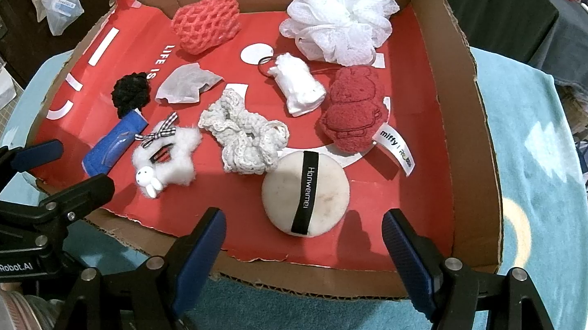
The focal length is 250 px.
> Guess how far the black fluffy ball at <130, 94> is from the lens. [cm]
18.8cm.
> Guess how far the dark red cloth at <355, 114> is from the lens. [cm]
15.0cm.
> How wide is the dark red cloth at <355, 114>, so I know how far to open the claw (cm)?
4.0cm.
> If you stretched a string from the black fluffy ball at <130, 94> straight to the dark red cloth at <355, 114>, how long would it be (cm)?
19.4cm.
